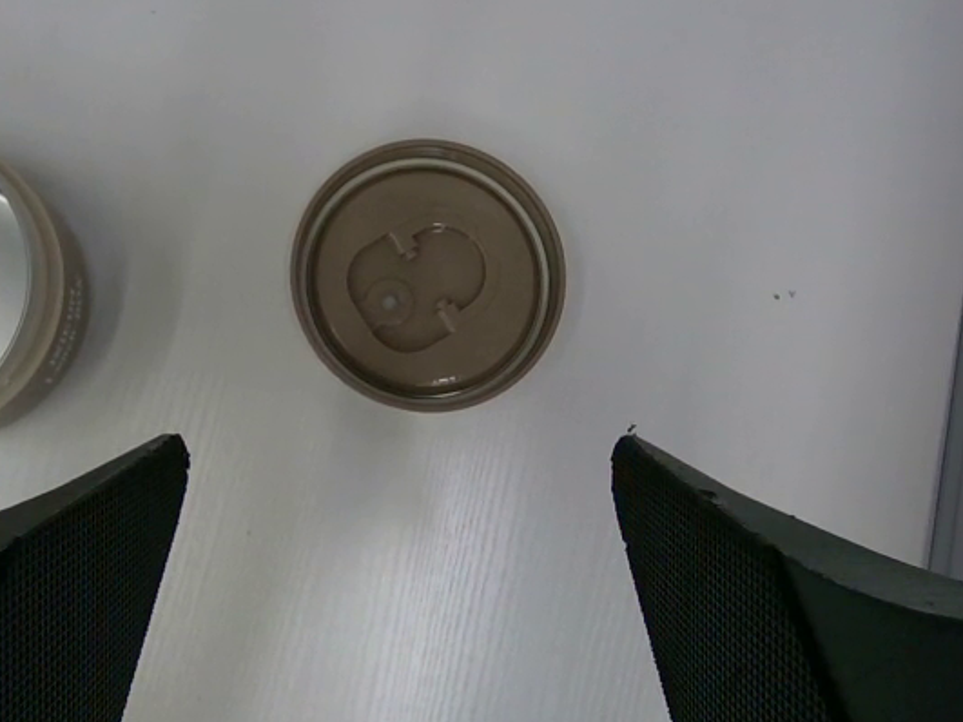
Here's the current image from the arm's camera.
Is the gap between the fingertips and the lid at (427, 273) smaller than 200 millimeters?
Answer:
yes
